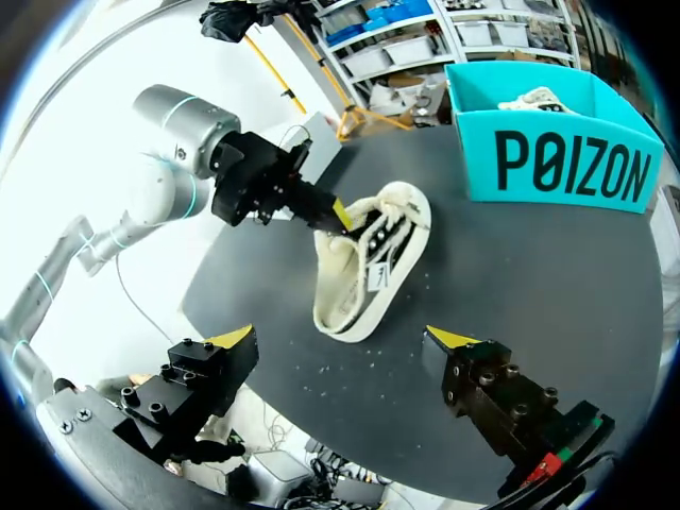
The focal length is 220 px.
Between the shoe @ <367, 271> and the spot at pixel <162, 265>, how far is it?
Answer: About 1.502 meters.
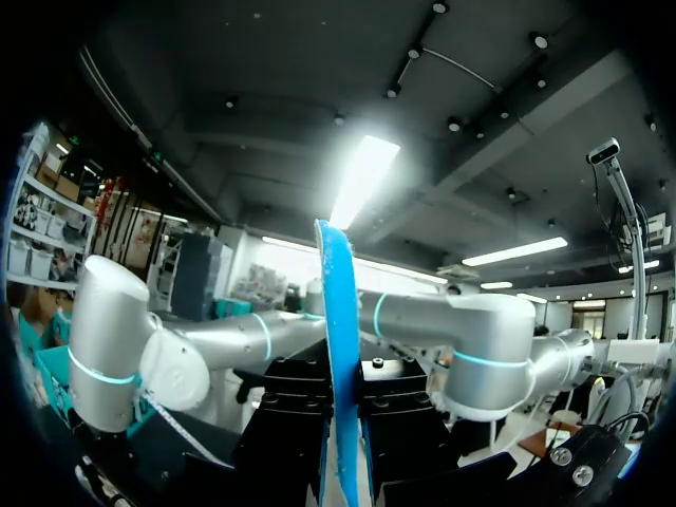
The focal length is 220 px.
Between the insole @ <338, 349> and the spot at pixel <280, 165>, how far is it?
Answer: About 3.408 meters.
